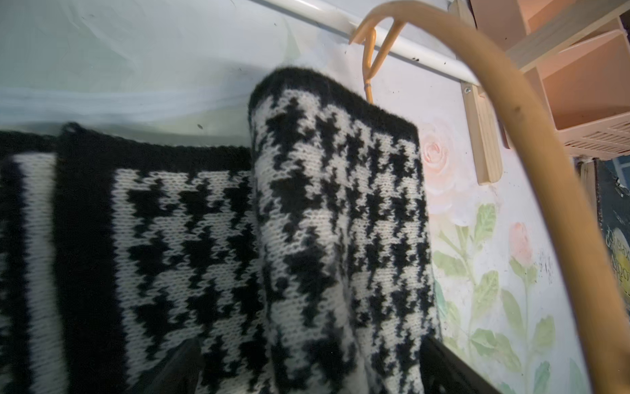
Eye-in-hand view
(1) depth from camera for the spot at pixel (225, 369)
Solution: about 105 millimeters
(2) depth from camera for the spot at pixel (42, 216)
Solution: about 95 millimeters
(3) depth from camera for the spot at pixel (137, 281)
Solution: about 101 millimeters
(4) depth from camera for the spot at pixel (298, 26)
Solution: about 205 millimeters
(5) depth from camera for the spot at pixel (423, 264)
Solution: about 164 millimeters
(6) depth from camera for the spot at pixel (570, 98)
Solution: about 280 millimeters
